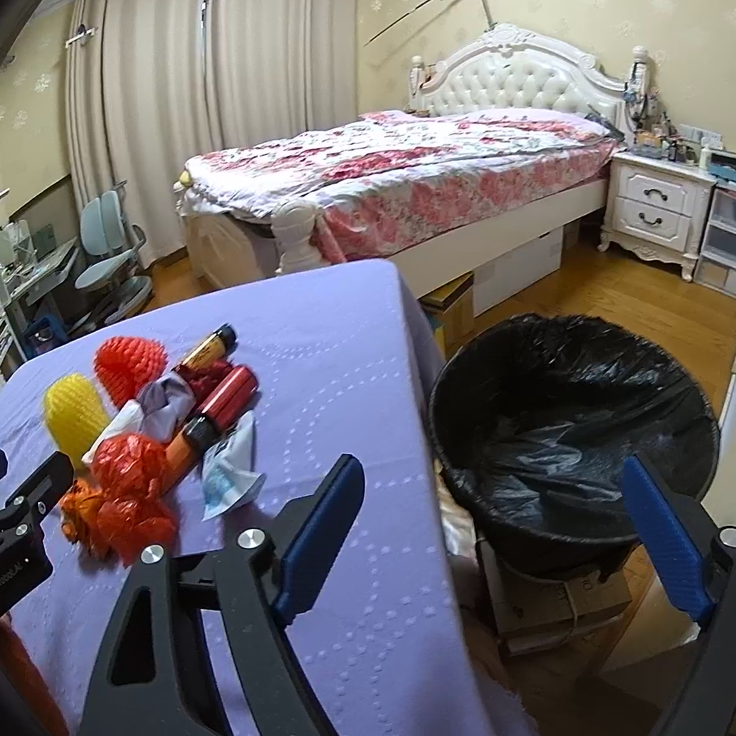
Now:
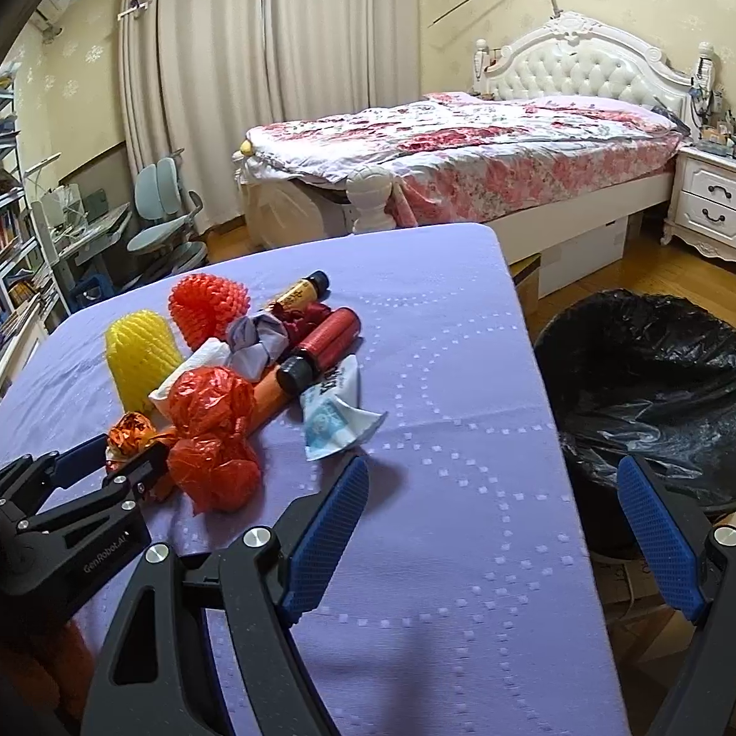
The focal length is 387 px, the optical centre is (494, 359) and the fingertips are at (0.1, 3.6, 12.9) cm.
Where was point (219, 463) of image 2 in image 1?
[138, 522]
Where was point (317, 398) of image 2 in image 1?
[212, 460]
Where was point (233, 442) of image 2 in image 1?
[148, 502]
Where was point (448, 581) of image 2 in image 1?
[325, 627]
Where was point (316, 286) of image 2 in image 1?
[223, 340]
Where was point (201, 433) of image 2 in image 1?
[120, 495]
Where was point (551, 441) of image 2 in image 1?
[420, 492]
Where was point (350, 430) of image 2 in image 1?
[237, 490]
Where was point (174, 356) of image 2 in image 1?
[102, 418]
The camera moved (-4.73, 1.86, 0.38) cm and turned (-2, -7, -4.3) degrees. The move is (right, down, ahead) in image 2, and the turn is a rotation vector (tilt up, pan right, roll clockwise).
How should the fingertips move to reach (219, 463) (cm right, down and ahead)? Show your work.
Same point in image 1: (138, 522)
Lens distortion: too large to triangulate
Depth by eye: about 14.4 cm
Right of the camera: about -13.0 cm
Down from the camera: about 4.9 cm
Offset = (right, down, depth) - fingertips = (-13.0, 4.9, 14.4) - (0.1, 3.6, 12.9) = (-13.1, 1.3, 1.5) cm
Between the fingers? no
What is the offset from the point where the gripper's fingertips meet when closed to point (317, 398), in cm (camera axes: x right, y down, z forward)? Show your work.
Same point in image 1: (212, 460)
Lens distortion: too large to triangulate
Depth by eye: about 18.0 cm
Right of the camera: about -8.9 cm
Down from the camera: about 2.0 cm
Offset = (right, down, depth) - fingertips = (-8.9, 2.0, 18.0) - (0.1, 3.6, 12.9) = (-9.0, -1.6, 5.1) cm
Between the fingers? no
